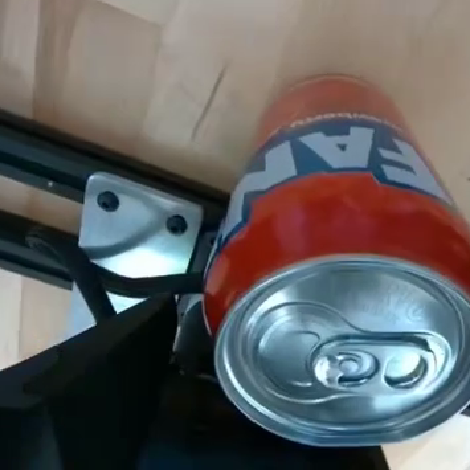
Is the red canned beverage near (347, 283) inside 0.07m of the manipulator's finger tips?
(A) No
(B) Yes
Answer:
B
